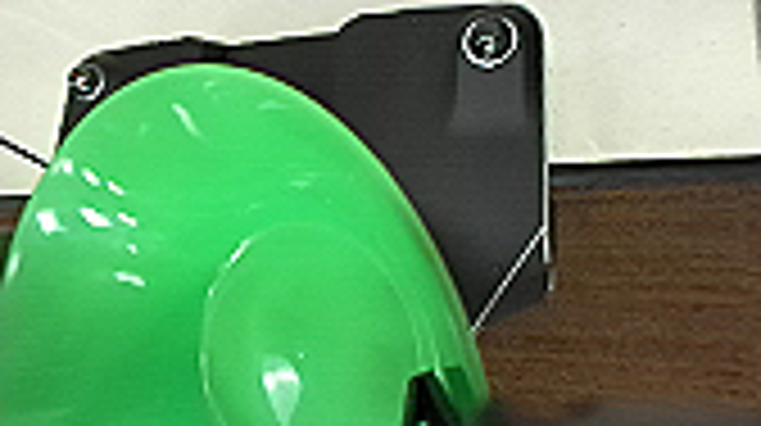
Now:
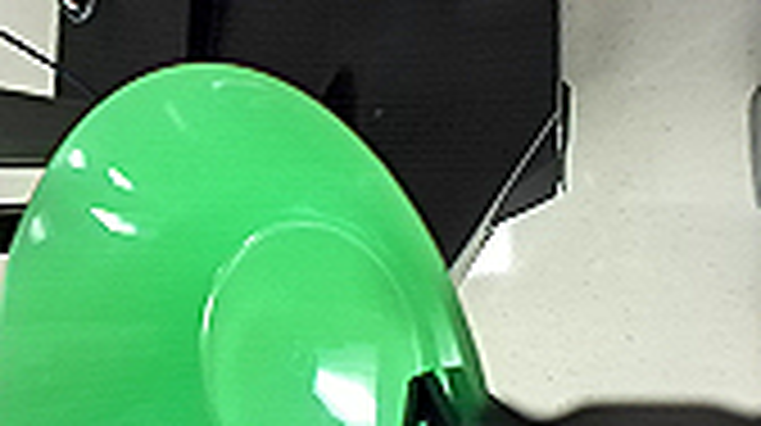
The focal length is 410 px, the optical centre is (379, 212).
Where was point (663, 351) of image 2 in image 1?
out of view
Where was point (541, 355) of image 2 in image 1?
out of view
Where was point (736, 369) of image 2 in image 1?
out of view
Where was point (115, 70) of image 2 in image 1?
hidden
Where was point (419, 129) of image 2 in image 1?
hidden
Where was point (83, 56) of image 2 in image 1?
hidden
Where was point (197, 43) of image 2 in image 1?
hidden
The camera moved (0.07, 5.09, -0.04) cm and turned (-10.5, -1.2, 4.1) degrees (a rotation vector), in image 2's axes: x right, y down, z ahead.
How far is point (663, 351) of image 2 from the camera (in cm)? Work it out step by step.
Match in image 1: out of view, so can't triangulate
Depth by eye: about 63.7 cm
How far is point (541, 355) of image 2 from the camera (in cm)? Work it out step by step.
Match in image 1: out of view, so can't triangulate
Depth by eye: about 68.5 cm
